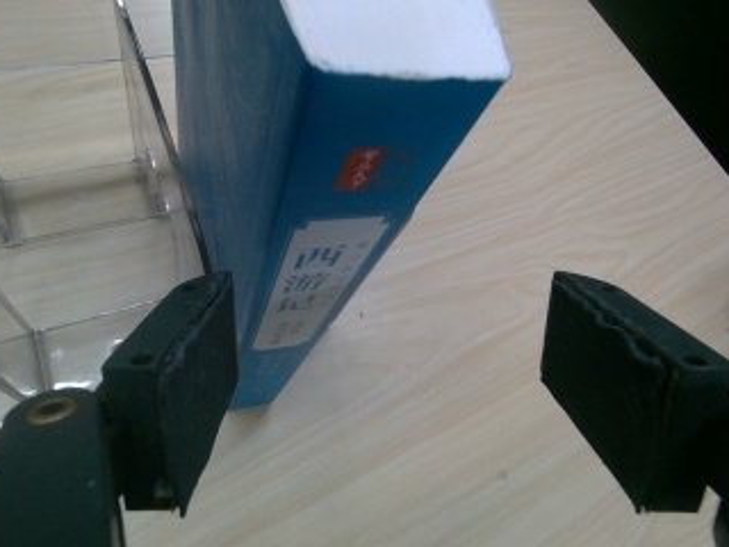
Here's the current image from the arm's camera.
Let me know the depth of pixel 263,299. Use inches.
Approx. 5.7 inches.

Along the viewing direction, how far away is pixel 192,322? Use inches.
Approx. 3.1 inches.

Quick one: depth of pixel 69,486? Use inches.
Approx. 2.1 inches.

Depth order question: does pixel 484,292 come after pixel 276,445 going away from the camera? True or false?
True.

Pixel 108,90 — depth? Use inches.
Approx. 12.6 inches.

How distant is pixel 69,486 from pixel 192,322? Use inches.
Approx. 1.3 inches.

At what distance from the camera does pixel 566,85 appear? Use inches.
Approx. 19.3 inches.

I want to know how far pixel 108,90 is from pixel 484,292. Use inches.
Approx. 11.6 inches.

